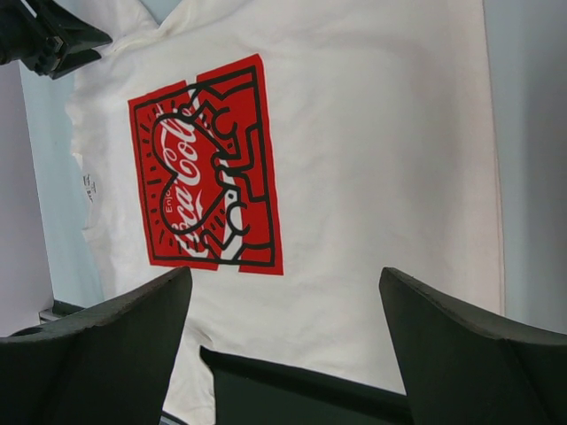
[request] please estimate depth for the shirt near [381, 133]
Measure in mm. Roughly is fine.
[reply] 338
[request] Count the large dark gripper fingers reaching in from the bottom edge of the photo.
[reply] There are two.
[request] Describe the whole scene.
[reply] A white shirt with a red Coca-Cola print and bold black line art is spread over a pale blue-grey surface. Two dark gripper fingers reach in from the bottom of the view, and another black gripper-like device is at the top left, by the edge of the fabric.
[request] The point at [293, 329] and the point at [75, 296]: which of them is farther from the lens?
[reply] point at [75, 296]
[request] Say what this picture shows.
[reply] It shows a white shirt with a red graphic print laid out on a pale surface, with dark gripper parts around it.
